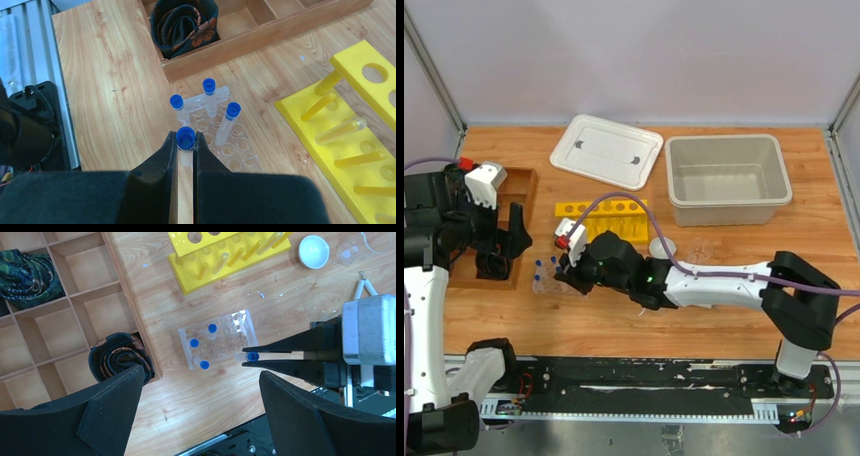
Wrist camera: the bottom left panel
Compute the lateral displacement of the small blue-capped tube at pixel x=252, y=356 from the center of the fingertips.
6.5 centimetres right

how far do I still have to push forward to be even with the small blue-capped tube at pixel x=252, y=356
7.5 centimetres

